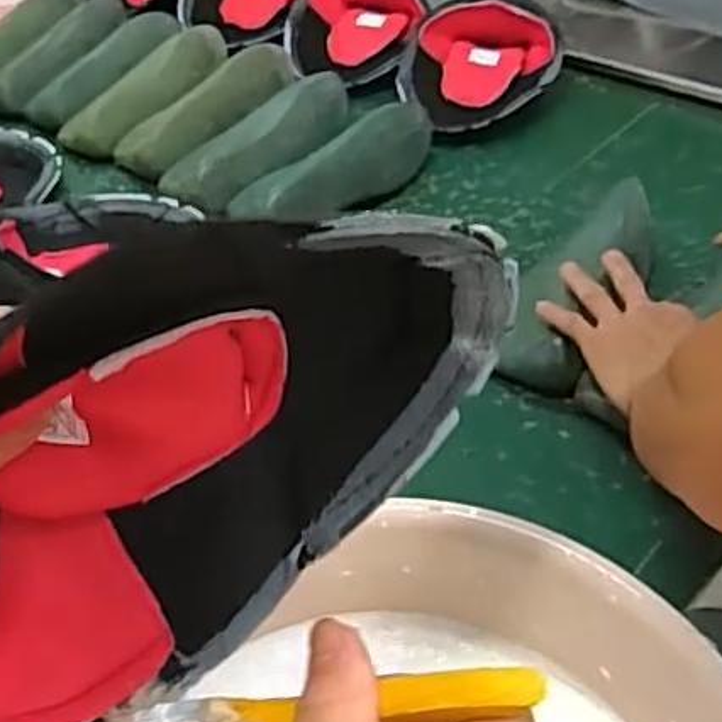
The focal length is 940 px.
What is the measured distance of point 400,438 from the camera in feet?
1.191

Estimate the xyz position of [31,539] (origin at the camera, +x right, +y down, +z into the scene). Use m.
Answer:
(-0.118, 0.064, 0.324)

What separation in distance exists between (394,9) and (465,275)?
41.76 inches

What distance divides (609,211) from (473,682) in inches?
26.19

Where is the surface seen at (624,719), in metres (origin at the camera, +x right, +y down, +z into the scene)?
(0.126, 0.173, 0.465)

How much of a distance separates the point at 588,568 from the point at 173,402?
9.78 inches

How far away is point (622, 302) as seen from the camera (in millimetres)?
722

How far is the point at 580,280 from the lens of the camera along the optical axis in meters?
0.761

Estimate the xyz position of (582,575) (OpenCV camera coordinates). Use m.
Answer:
(0.105, 0.104, 0.464)

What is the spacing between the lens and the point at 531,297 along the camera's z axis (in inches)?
30.80

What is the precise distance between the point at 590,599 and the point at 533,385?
33.1 centimetres

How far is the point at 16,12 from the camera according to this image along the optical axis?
132.2 centimetres

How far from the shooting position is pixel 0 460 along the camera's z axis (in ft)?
0.980

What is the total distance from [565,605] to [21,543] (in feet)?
0.893

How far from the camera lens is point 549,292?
776 millimetres

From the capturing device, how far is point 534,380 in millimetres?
770

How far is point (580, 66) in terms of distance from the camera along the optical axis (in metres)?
1.227

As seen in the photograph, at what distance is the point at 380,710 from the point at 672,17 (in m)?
1.246
